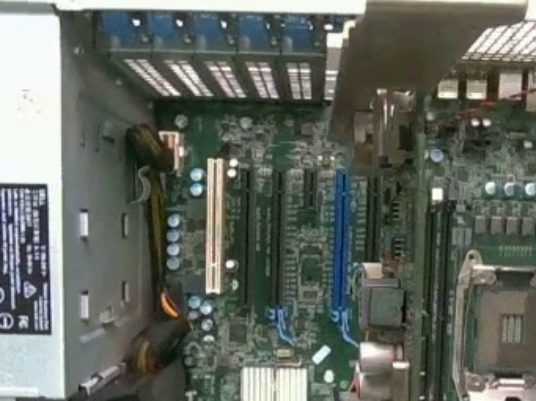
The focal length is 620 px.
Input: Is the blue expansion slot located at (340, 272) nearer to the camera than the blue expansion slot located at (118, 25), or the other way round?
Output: the blue expansion slot located at (118, 25)
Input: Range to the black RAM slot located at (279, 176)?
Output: about 39.6 centimeters
